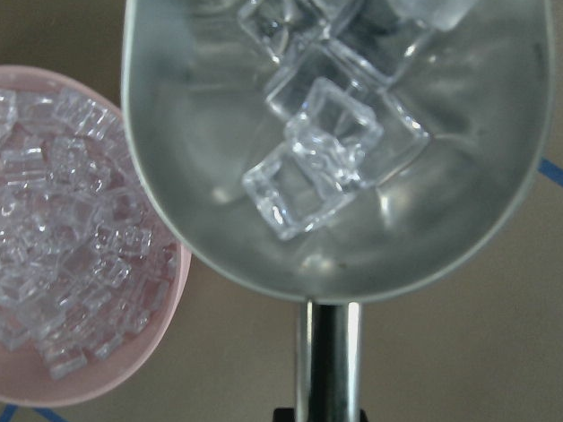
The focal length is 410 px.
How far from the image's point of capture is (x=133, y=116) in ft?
0.358

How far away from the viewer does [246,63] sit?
12.0 centimetres

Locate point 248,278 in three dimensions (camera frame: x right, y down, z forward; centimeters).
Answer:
(-0.8, 1.7, 10.3)

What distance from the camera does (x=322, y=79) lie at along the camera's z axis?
115mm

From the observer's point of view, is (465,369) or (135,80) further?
(465,369)

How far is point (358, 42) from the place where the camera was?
113 mm

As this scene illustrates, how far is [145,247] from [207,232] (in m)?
0.190

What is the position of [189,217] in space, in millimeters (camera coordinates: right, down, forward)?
(-24, 2, 109)

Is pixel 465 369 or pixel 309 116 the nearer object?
pixel 309 116

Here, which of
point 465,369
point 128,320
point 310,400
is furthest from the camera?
point 465,369

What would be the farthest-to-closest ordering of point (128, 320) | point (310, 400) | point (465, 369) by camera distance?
point (465, 369), point (128, 320), point (310, 400)

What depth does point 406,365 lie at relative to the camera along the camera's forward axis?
0.322 m

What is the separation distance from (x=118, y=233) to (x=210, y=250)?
0.198 meters

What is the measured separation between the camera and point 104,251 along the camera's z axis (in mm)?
283

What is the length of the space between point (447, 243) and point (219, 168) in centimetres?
6.4

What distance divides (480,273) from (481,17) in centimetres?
23.9

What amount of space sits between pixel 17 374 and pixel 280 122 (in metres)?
0.276

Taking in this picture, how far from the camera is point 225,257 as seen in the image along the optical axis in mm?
105

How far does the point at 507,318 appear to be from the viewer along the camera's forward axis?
1.010ft

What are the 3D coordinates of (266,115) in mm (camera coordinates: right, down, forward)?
(-4, -28, 120)

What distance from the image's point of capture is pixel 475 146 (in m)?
0.110

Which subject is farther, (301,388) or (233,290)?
(233,290)

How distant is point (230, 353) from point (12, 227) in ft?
0.605
